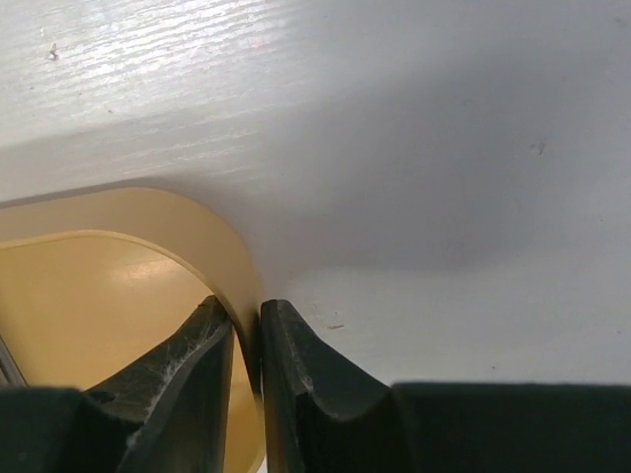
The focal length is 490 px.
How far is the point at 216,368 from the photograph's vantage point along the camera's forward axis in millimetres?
104

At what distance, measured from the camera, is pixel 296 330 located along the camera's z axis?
11.0 centimetres

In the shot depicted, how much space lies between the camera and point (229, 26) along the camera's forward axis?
0.448 feet

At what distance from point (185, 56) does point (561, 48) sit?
102mm

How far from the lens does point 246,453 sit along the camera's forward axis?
0.488 ft

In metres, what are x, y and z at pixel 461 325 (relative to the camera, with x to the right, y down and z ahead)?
(0.049, 0.031, 0.176)

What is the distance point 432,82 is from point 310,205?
0.05 meters

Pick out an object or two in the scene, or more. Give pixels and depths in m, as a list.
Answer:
- orange oval tray (118,210): 0.139 m

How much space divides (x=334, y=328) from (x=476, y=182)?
68 millimetres

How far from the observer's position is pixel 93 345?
0.18m

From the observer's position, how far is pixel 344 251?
0.17 meters

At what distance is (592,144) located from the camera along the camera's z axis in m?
0.15

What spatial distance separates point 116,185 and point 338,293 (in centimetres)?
8.3

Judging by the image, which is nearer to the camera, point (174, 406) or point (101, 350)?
point (174, 406)

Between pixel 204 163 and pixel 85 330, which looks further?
pixel 85 330

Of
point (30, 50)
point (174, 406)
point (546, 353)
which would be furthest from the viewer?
point (546, 353)

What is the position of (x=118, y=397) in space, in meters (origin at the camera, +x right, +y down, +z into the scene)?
(-0.029, 0.024, 0.070)

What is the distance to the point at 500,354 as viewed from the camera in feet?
0.59
